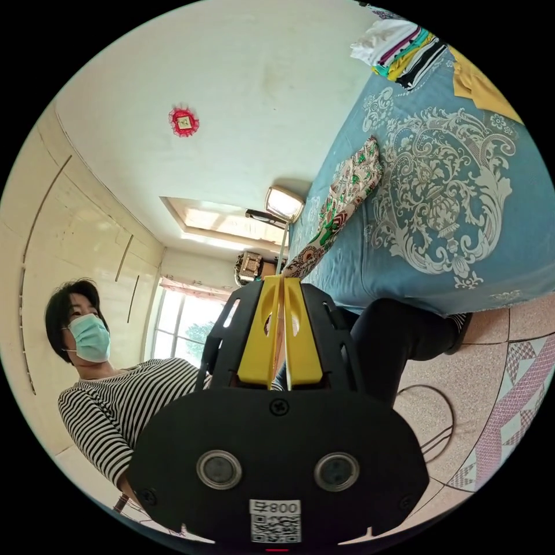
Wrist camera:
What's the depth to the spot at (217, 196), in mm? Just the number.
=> 2103
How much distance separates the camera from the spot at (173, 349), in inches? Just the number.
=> 163.6
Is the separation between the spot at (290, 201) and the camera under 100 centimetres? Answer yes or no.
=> no
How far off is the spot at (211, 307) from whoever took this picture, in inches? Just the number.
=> 183.0
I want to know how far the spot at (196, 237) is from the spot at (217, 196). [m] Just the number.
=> 1.742
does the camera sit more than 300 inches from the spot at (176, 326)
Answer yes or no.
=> no
